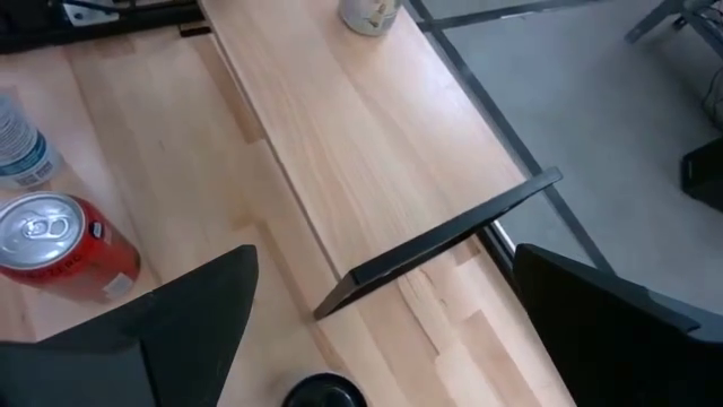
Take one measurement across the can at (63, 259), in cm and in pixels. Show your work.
Real size ≈ 6.8 cm
Edge pixels: (52, 292), (83, 201)
Size in the image = √((83 - 52)² + (292 - 201)²) = 96 px
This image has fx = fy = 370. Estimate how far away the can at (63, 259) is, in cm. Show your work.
Distance = focal length · real size / size in the image = 370 · 6.8 / 96 = 26.2 cm
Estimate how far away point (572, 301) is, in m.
0.083
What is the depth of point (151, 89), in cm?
43.5
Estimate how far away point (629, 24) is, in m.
2.425
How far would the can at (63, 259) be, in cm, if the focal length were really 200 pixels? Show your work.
Distance = focal length · real size / size in the image = 200 · 6.8 / 96 = 14.2 cm
